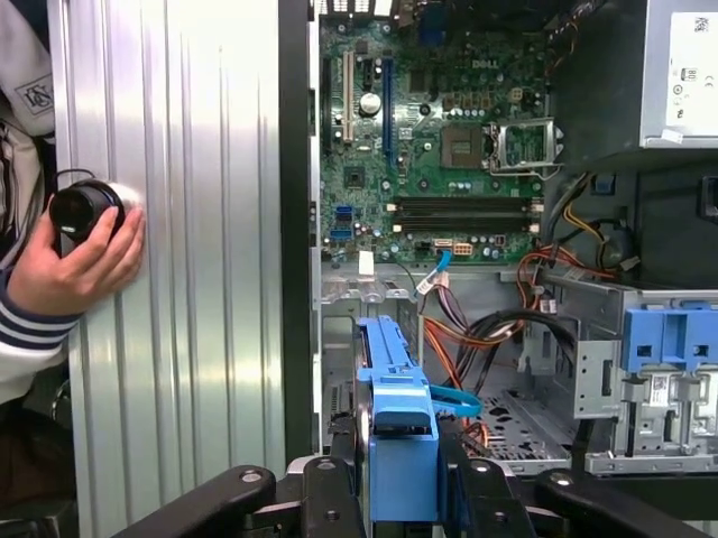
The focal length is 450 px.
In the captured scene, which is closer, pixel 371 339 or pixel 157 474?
pixel 371 339

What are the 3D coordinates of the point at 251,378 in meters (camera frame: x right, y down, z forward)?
(-0.117, 0.113, 0.484)

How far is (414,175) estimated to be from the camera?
0.453 metres

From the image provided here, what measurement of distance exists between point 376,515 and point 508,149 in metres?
0.408

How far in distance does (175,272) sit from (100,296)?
7.6cm

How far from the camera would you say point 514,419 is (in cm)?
42.8

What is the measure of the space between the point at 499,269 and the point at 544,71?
20.7cm

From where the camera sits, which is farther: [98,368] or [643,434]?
[98,368]

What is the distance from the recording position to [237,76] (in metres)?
0.456

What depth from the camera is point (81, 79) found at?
17.80 inches

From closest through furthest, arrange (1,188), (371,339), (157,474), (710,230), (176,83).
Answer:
(371,339) → (710,230) → (176,83) → (157,474) → (1,188)

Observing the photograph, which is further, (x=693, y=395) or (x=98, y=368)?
(x=98, y=368)

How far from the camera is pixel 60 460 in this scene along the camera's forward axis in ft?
2.541

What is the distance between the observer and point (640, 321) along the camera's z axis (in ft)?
1.039

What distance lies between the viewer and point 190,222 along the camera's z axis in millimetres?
470

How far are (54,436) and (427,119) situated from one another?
0.835 meters

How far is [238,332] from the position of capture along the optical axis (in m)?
0.479

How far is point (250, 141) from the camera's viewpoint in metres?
0.462

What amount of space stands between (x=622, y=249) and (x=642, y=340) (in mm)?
188

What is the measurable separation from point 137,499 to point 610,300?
0.521 metres

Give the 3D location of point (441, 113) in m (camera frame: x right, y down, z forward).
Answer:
(0.084, -0.163, 0.448)

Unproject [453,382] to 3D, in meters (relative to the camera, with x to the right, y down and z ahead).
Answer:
(0.090, 0.102, 0.418)

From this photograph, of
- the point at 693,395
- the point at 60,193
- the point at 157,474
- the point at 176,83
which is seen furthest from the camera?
the point at 157,474
